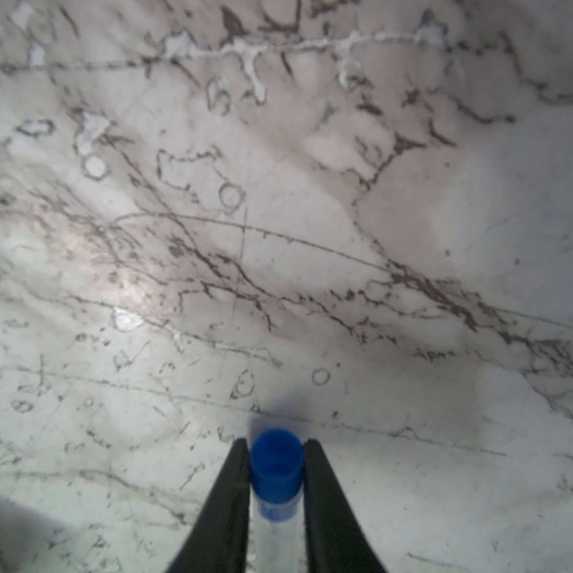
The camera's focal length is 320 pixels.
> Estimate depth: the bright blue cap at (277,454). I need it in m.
approx. 0.084 metres
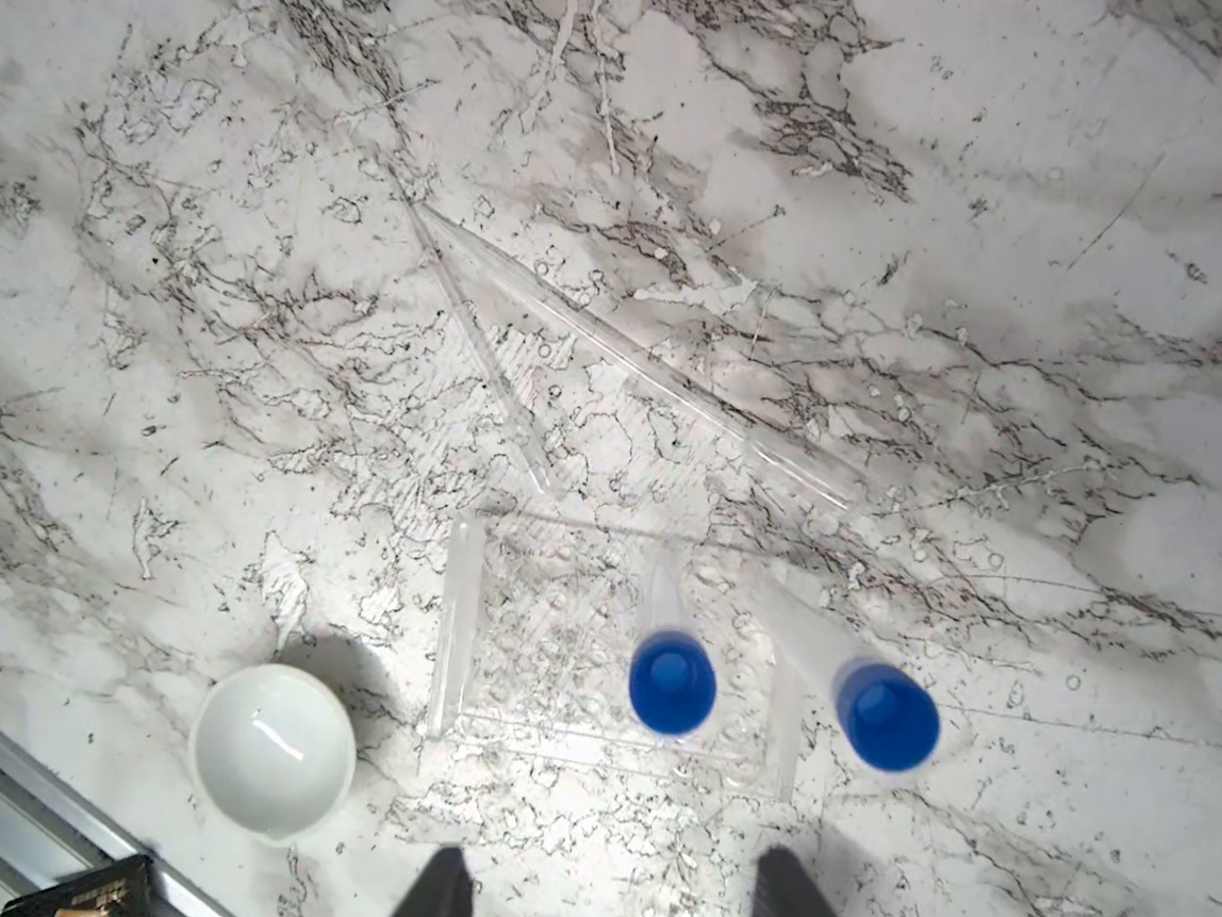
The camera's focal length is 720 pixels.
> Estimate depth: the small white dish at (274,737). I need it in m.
approx. 0.287 metres
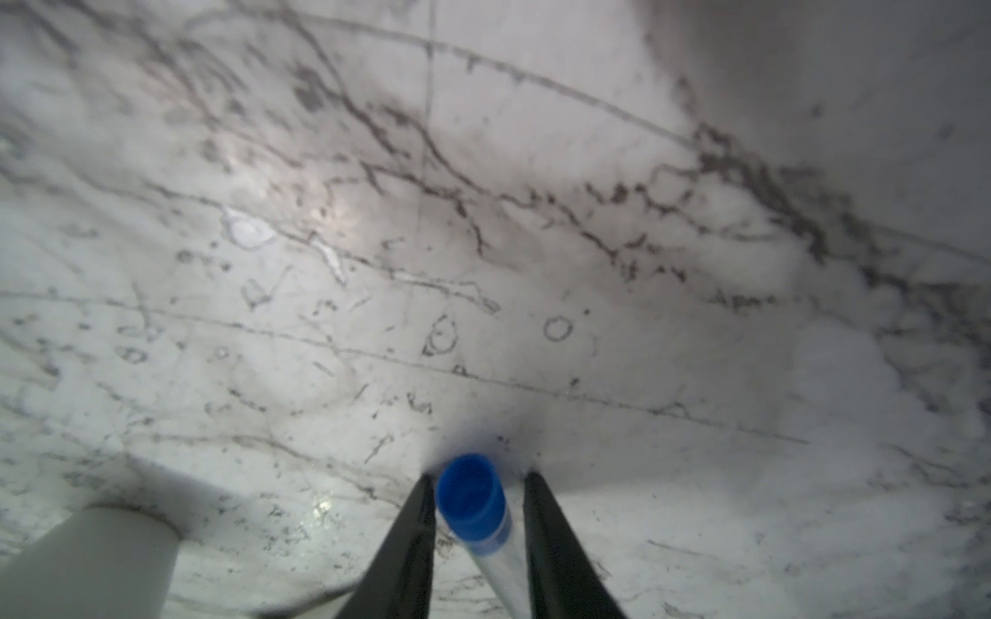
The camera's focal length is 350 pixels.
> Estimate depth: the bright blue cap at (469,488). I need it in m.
approx. 0.086 metres
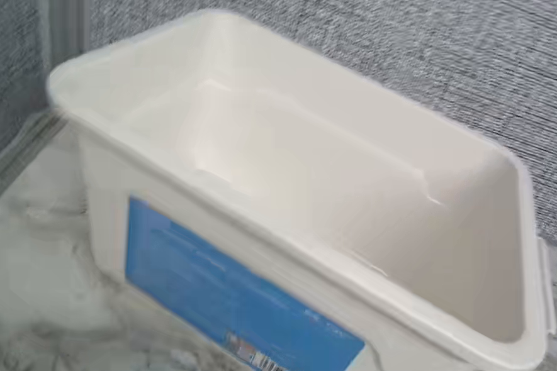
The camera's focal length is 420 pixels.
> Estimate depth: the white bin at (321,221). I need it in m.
approx. 0.488 metres
